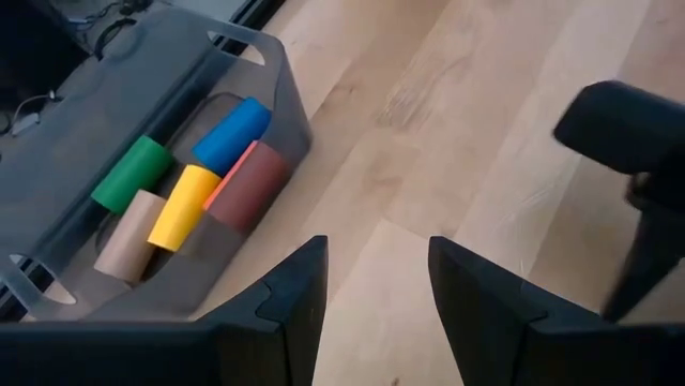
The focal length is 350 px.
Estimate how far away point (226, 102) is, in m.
0.312
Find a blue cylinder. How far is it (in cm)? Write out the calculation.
Location: (219, 148)
Edge pixels: (204, 166), (263, 107)
Size in pixels = sqrt((263 - 204)^2 + (166 - 107)^2) = 83 px
Real size: about 6.1 cm
Depth = focal length * real size / size in pixels = 350 * 6.1 / 83 = 25.7 cm
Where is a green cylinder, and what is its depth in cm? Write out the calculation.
Location: (146, 161)
Edge pixels: (106, 207), (160, 145)
Size in pixels = sqrt((160 - 106)^2 + (207 - 145)^2) = 82 px
Real size: about 6.1 cm
Depth = focal length * real size / size in pixels = 350 * 6.1 / 82 = 26.0 cm
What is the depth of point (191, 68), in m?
0.305
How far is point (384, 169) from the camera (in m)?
0.250
